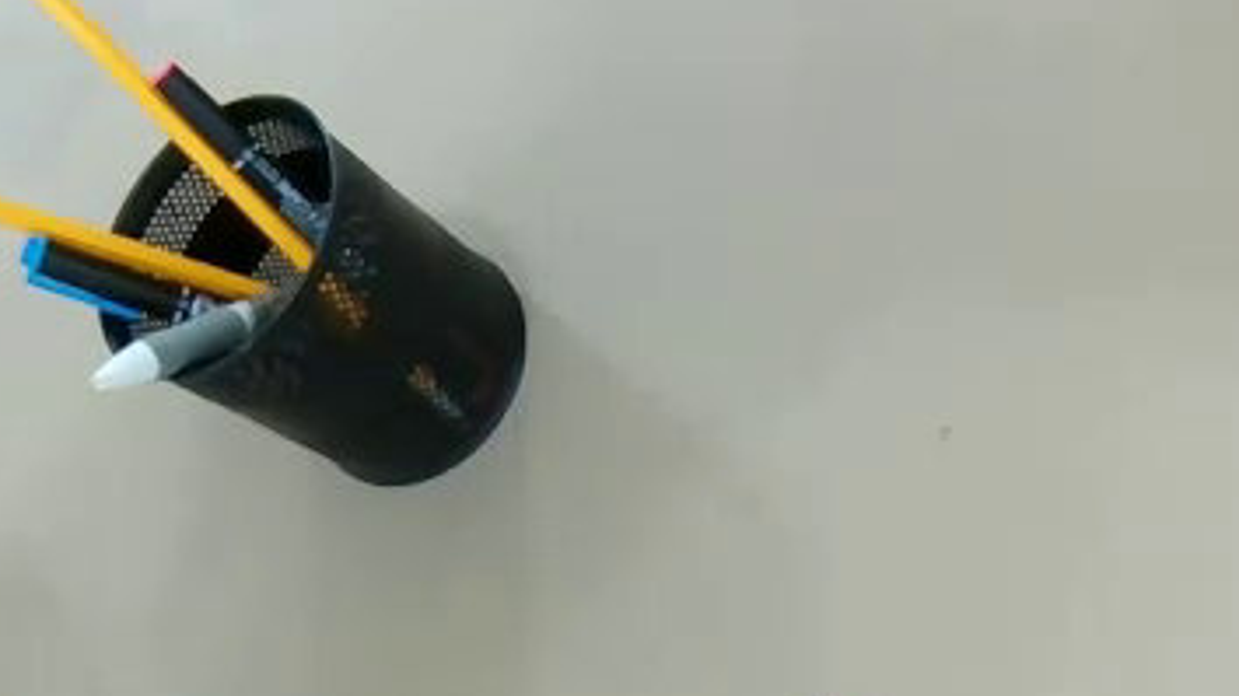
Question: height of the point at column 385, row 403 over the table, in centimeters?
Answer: 4.3 cm

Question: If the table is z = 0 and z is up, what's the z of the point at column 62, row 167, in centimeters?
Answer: 0.0 cm

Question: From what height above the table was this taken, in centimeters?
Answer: 30.8 cm

